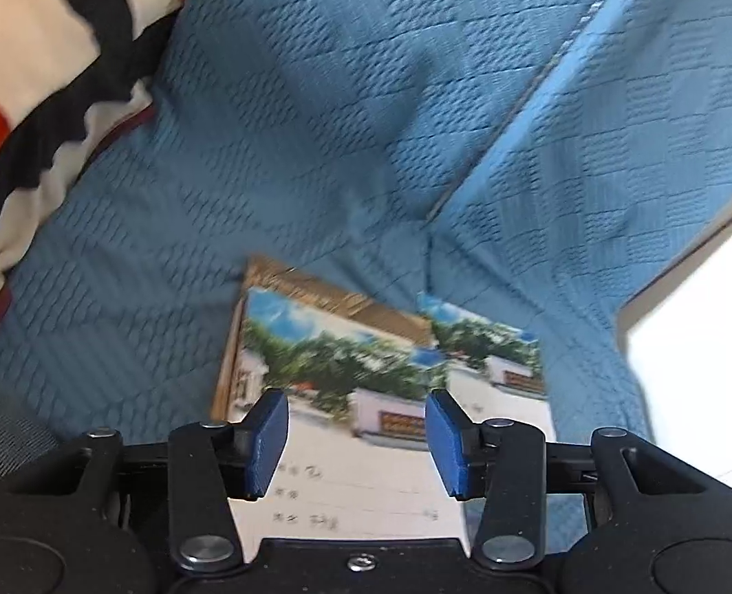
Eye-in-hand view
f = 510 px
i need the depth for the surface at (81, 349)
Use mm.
325 mm
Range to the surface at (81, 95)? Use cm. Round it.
34 cm
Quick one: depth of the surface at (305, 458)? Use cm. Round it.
32 cm
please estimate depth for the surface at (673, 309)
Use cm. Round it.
76 cm
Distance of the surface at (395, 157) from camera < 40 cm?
no
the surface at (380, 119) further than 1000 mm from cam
no
